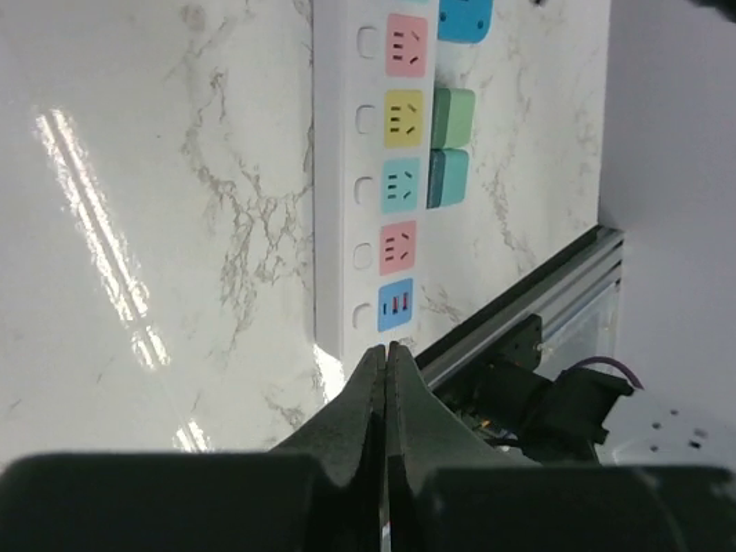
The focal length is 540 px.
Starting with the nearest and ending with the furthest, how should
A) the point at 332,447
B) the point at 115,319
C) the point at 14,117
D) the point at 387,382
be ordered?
the point at 332,447 < the point at 387,382 < the point at 14,117 < the point at 115,319

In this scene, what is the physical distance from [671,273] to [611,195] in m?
0.13

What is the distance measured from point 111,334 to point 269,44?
177 millimetres

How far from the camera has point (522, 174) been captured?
502mm

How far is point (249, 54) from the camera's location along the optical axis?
29.5cm

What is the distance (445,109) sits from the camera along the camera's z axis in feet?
1.20

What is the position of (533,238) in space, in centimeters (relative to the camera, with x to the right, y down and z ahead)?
(16.9, -3.9, 54.7)

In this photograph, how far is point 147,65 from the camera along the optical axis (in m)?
0.26

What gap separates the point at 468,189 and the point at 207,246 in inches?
9.21

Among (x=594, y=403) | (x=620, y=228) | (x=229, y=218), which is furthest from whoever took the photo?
(x=620, y=228)

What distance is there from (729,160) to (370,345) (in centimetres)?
47.1

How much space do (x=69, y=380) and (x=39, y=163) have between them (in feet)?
0.35

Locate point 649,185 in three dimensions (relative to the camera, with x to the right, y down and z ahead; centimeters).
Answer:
(34.4, -11.1, 64.7)

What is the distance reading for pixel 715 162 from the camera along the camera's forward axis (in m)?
0.58

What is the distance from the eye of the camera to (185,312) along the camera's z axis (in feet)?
1.02

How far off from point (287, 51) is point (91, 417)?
22.6 cm

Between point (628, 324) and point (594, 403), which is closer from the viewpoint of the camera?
point (594, 403)

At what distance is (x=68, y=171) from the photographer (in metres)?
0.25

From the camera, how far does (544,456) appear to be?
448 mm

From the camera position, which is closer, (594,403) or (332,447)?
(332,447)

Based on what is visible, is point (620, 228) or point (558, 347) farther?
point (620, 228)

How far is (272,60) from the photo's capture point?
1.000 ft

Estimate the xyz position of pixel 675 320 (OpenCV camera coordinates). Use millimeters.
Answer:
(410, 60, 698)
